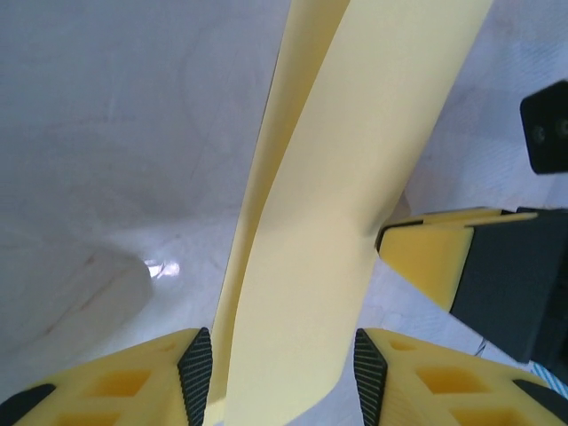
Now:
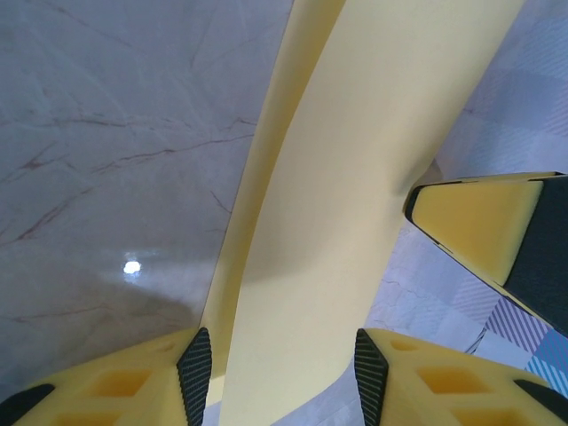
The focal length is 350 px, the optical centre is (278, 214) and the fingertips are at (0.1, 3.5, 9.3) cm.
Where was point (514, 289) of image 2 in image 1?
[458, 314]
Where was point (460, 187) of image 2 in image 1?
[415, 230]
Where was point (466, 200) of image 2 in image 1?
[420, 241]
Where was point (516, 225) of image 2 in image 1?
[455, 263]
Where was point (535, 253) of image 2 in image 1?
[474, 284]
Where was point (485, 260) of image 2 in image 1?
[434, 291]
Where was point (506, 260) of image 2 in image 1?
[449, 291]
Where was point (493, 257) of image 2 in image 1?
[440, 289]
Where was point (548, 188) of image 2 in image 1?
[477, 234]
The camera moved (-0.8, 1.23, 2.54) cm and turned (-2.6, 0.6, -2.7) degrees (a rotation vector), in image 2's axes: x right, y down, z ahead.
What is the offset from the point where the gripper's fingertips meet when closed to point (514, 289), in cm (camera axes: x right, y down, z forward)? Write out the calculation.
Same point in image 1: (458, 314)
Lens distortion: small
Without the rotation = (458, 314) rotated by (2.6, -0.6, 2.7) degrees = (447, 305)
Shift in x = 447 − 514 = -67 px
Pixels from centre = 447 − 278 = 169 px
Depth = (focal length × move right − pixels from centre × move ahead) ÷ shift = (350 × (-0.8) − 169 × 2.54) ÷ (-67) = (-280 − 429.26) ÷ (-67) = -709.26 ÷ (-67) = 10.6 cm
Right of the camera = (x − centre x) × depth ÷ focal length = (514 − 278) × 10.6 ÷ 350 = 7.1 cm
Down from the camera = (y − centre y) × depth ÷ focal length = (289 − 214) × 10.6 ÷ 350 = 2.3 cm
From the fingertips = (right, down, depth) − fingertips = (7.1, 2.3, 10.6) − (0.1, 3.5, 9.3) = (7.0, -1.2, 1.3) cm
Would closing now pinch that exact spot? no
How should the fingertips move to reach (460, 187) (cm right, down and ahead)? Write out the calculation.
Same point in image 1: (415, 230)
Lens distortion: small
Without the rotation = (415, 230) rotated by (2.6, -0.6, 2.7) degrees = (410, 220)
Shift in x = 410 − 460 = -50 px
Pixels from centre = 410 − 278 = 132 px
Depth = (focal length × move right − pixels from centre × move ahead) ÷ shift = (350 × (-0.8) − 132 × 2.54) ÷ (-50) = (-280 − 335.28) ÷ (-50) = -615.28 ÷ (-50) = 12.3 cm
Right of the camera = (x − centre x) × depth ÷ focal length = (460 − 278) × 12.3 ÷ 350 = 6.4 cm
Down from the camera = (y − centre y) × depth ÷ focal length = (187 − 214) × 12.3 ÷ 350 = -0.9 cm
From the fingertips = (right, down, depth) − fingertips = (6.4, -0.9, 12.3) − (0.1, 3.5, 9.3) = (6.3, -4.4, 3.0) cm
Would closing now pinch that exact spot? no
